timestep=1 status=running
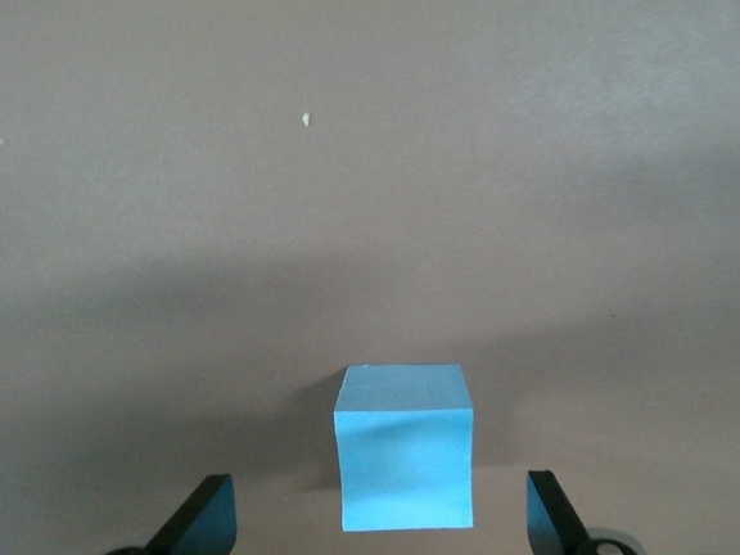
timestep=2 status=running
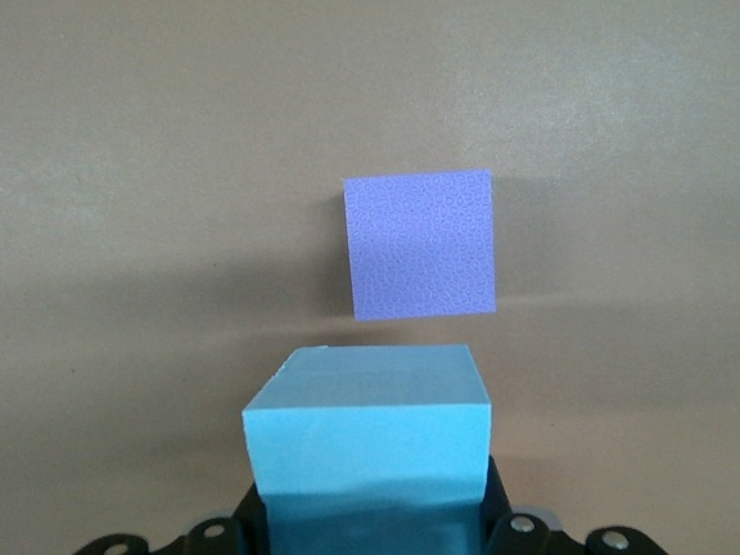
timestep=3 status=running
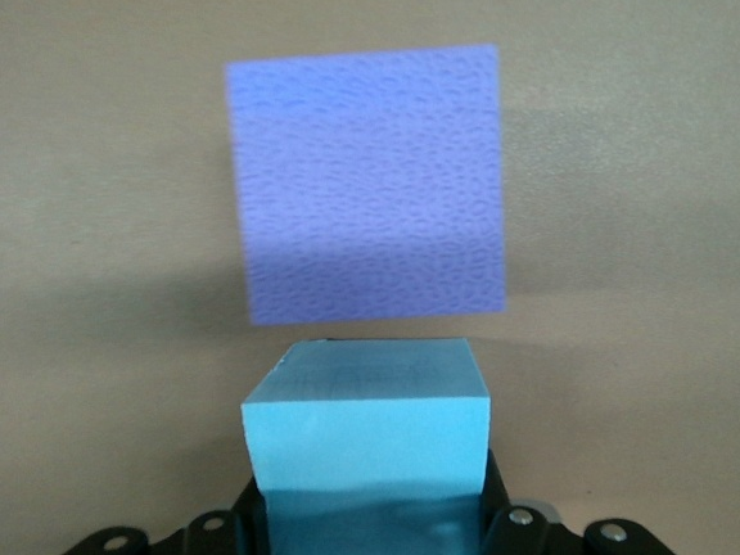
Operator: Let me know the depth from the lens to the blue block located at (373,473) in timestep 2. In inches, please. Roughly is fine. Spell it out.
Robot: five inches
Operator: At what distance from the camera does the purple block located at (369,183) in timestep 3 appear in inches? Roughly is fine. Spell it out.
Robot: four inches
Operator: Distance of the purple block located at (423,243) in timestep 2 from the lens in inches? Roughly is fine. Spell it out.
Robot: eight inches
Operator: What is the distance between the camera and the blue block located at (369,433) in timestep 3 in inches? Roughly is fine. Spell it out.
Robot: five inches
